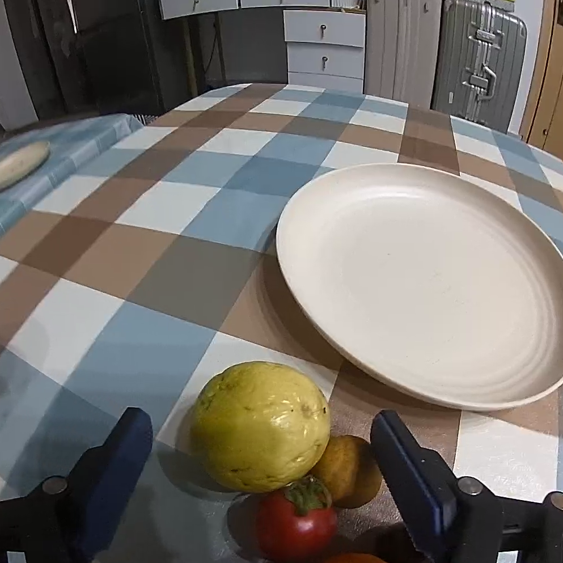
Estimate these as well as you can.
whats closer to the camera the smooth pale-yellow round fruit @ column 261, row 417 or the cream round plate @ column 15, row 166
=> smooth pale-yellow round fruit
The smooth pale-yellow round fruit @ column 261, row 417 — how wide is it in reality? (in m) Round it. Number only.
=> 0.05
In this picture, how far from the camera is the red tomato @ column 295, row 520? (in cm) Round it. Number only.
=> 10
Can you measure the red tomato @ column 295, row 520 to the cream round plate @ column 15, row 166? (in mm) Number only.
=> 863
